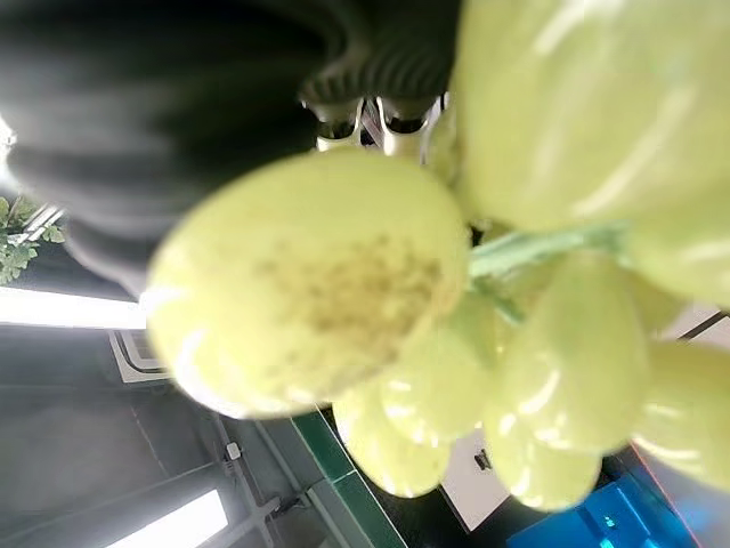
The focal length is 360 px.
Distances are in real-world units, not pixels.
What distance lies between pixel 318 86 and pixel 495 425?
0.238 ft

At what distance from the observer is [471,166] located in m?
0.06

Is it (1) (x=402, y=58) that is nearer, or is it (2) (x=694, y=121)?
(2) (x=694, y=121)

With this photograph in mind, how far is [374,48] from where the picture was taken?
6.0 cm

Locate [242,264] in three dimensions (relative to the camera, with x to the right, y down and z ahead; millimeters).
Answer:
(-16, -4, 55)

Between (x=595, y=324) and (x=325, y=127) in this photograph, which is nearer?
(x=595, y=324)

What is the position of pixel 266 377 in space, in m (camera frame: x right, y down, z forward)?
(-0.013, 0.013, 0.057)

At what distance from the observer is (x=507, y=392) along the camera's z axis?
0.07 m

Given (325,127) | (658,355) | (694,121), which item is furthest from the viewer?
(325,127)

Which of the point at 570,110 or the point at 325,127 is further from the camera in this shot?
the point at 325,127

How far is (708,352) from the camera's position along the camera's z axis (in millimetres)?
63

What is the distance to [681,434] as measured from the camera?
6.1cm

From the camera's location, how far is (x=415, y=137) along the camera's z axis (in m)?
0.11

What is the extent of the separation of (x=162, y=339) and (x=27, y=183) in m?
0.03

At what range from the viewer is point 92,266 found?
0.06m

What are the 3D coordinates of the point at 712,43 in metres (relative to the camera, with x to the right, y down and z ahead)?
(0.042, -0.028, 0.040)

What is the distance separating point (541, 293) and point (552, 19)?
39 millimetres

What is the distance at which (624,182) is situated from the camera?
1.91 inches

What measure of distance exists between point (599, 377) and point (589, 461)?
0.073ft

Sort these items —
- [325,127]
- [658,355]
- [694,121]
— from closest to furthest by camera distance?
[694,121]
[658,355]
[325,127]

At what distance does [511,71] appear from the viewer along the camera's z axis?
1.94 inches

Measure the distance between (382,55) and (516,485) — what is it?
8.4 cm
